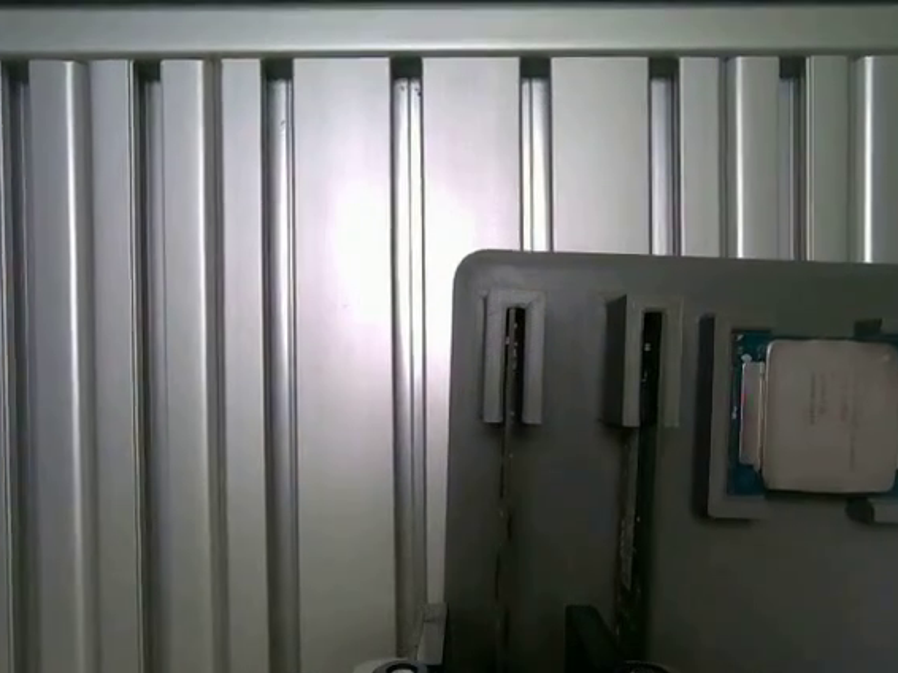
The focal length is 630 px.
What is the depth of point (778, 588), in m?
0.185
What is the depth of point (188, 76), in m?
0.190
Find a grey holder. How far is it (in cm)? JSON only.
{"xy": [567, 532], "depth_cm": 18.5}
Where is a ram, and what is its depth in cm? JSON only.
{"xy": [510, 476], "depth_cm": 18.2}
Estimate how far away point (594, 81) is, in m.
0.191
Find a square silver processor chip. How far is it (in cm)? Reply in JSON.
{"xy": [830, 416], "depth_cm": 17.1}
